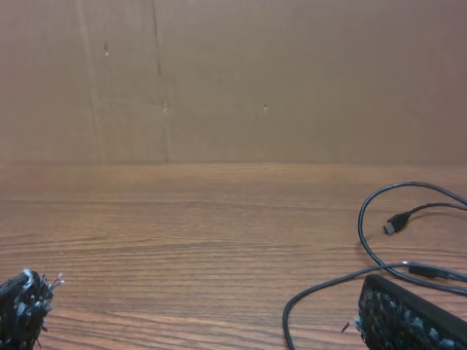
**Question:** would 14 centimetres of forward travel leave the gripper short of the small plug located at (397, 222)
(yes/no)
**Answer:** Yes

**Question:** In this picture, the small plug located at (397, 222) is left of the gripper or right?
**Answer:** For the small plug located at (397, 222), it's right.

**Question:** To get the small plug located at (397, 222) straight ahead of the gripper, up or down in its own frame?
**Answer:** Move down.

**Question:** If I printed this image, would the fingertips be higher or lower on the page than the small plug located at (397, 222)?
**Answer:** The fingertips are lower in the image.

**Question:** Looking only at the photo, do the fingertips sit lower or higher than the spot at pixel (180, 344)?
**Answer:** In the photo, the fingertips appear higher than the spot at pixel (180, 344).

